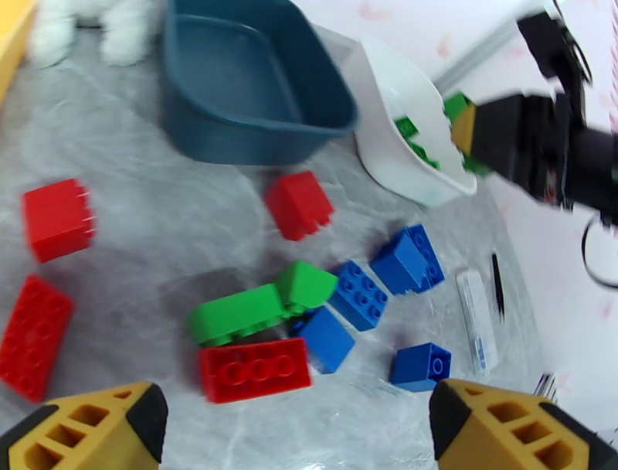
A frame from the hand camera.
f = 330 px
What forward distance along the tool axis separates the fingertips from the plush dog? 20.1 centimeters
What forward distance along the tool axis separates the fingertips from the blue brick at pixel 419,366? 9.9 centimeters
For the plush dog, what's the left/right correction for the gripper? 14.5 centimeters to the left
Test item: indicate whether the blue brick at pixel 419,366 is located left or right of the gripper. right
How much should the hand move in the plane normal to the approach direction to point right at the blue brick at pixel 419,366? 9.2 centimeters to the right, 10.6 centimeters down
